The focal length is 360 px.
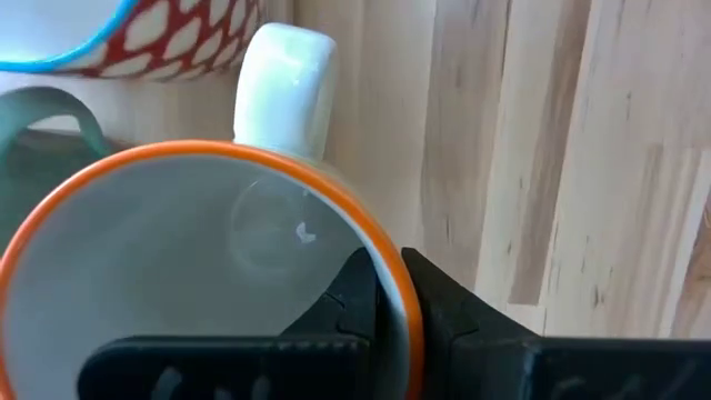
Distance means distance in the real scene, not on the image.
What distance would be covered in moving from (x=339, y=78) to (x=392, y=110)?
0.040m

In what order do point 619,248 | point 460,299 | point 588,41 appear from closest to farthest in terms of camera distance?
point 460,299 → point 588,41 → point 619,248

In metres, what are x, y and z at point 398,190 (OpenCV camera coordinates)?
(0.027, -0.008, 0.243)

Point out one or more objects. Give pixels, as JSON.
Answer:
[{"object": "mug", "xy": [167, 32]}]

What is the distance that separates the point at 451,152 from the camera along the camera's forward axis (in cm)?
23.3

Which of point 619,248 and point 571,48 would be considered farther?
point 619,248

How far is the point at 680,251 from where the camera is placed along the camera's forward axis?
23.0cm

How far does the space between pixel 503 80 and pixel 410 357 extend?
0.652ft

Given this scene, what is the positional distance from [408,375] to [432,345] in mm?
11

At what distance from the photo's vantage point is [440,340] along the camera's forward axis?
2.50 inches

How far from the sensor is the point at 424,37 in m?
0.221

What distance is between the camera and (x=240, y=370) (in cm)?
3.5

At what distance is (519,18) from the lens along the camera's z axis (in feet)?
0.698

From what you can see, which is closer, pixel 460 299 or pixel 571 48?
pixel 460 299

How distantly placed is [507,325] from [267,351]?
0.148 feet

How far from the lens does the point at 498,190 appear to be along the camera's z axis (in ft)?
0.772

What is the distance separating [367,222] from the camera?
0.078 m

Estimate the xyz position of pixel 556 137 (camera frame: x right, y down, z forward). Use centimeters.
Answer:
(12.4, -4.1, 22.4)
